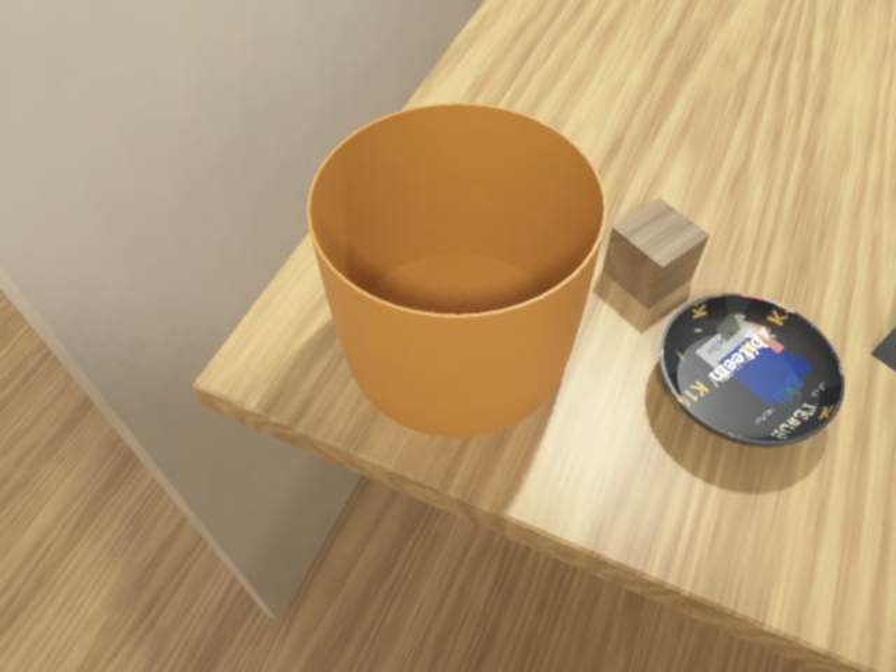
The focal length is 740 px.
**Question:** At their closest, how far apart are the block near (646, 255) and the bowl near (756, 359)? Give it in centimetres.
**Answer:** roughly 2.3 centimetres

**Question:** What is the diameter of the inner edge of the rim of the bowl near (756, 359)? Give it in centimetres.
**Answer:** roughly 9.9 centimetres

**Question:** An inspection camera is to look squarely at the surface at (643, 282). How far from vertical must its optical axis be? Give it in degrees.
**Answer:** roughly 90 deg

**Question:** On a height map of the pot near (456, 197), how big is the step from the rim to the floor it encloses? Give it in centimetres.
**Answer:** roughly 12.1 centimetres

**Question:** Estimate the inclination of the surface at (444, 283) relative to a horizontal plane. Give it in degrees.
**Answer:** roughly 0 deg

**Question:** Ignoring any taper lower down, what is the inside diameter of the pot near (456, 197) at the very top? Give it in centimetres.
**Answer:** roughly 14.7 centimetres

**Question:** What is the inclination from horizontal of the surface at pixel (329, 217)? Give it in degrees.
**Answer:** roughly 89 deg

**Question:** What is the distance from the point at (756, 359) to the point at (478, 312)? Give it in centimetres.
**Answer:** roughly 17.4 centimetres

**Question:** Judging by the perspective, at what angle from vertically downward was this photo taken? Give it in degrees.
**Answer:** roughly 35 deg

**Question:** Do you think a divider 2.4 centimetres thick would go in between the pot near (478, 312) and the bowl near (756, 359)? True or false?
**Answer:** true

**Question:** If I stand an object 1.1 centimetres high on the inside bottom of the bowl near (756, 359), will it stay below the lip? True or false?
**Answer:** true

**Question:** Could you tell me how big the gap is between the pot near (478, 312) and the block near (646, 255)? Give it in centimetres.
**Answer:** roughly 3.9 centimetres

